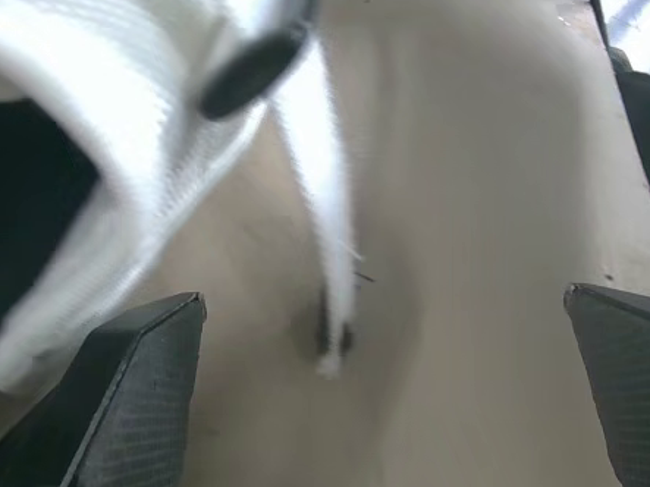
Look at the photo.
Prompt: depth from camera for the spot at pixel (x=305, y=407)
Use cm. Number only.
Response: 10.9

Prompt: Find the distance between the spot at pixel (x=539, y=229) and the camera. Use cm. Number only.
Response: 17.2

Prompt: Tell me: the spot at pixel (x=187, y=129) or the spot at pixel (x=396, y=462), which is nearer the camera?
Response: spot at pixel (x=187, y=129)

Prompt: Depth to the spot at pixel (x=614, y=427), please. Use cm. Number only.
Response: 8.4

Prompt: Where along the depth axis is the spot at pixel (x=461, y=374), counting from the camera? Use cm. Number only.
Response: 12.6

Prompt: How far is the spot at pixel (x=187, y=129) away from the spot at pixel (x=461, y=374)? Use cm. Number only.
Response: 8.0

